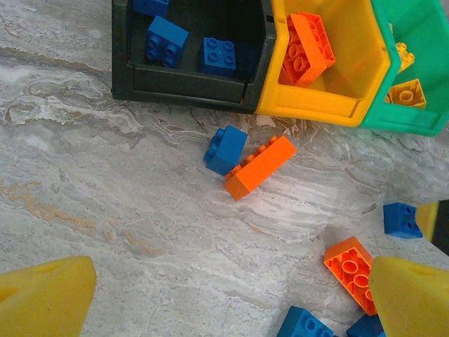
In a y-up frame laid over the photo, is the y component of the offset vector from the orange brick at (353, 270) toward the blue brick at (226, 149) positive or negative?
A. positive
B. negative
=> A.
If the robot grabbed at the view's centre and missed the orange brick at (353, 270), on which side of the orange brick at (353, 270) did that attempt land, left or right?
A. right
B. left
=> B.
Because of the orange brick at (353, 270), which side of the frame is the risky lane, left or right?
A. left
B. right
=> B.
